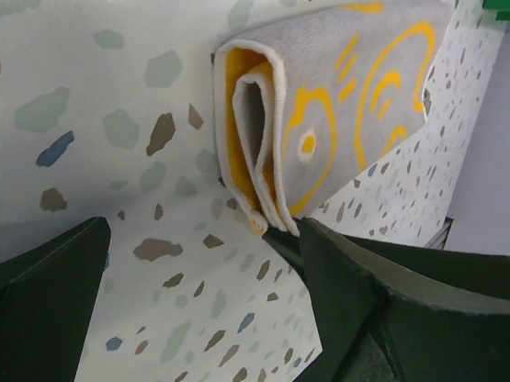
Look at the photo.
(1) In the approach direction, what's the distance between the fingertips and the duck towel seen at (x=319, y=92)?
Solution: 3.3 in
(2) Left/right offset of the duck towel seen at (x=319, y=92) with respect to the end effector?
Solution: 2.5 in to the right
